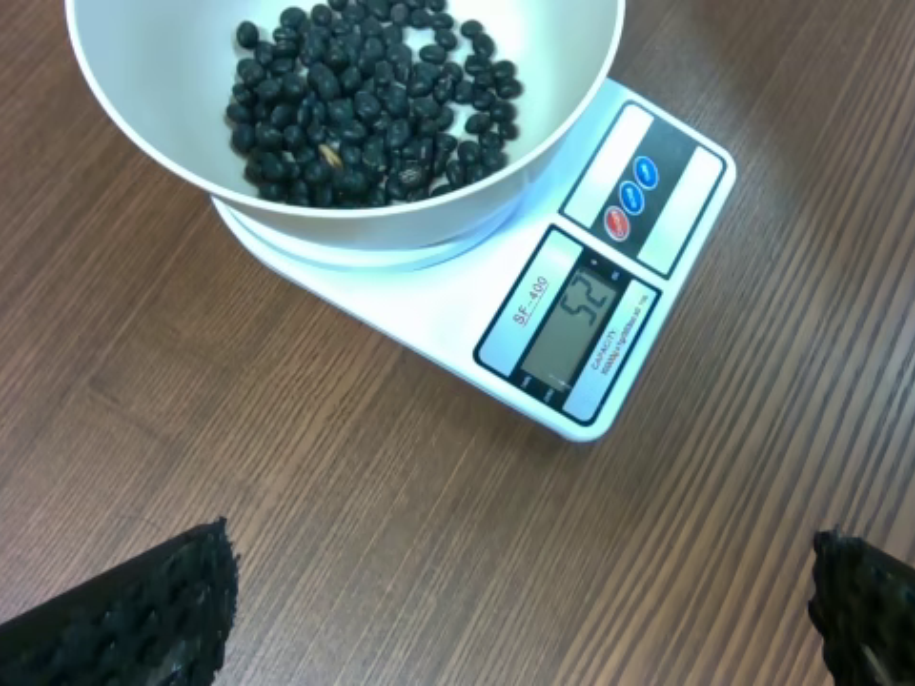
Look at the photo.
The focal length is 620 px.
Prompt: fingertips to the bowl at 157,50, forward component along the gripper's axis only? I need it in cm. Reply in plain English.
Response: Projected onto the approach axis, the distance from the fingertips to the bowl at 157,50 comes to 15.8 centimeters.

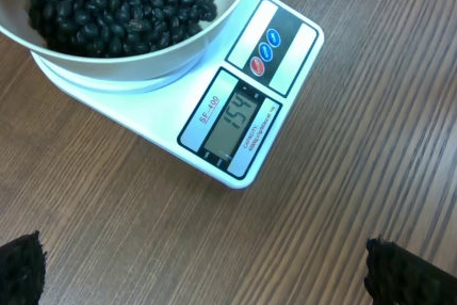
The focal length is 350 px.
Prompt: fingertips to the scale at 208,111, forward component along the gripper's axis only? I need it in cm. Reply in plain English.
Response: Projected onto the approach axis, the distance from the fingertips to the scale at 208,111 comes to 16.4 centimeters.

